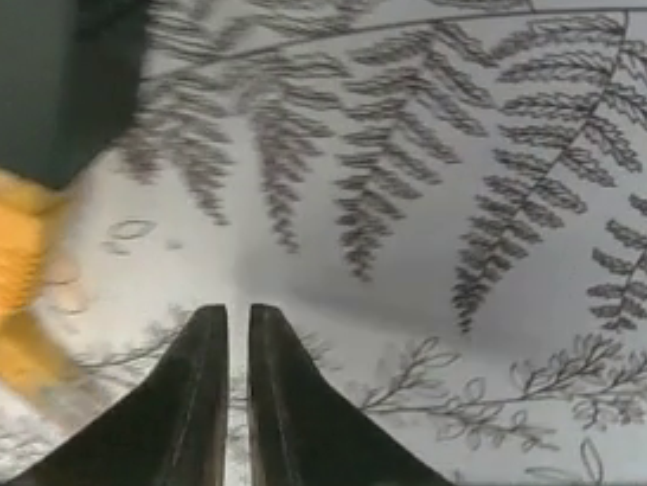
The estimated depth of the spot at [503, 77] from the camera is 5 in.
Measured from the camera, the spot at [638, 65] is 5 in away.
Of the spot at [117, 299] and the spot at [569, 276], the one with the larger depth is the spot at [117, 299].
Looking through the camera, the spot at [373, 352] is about 6 in away.
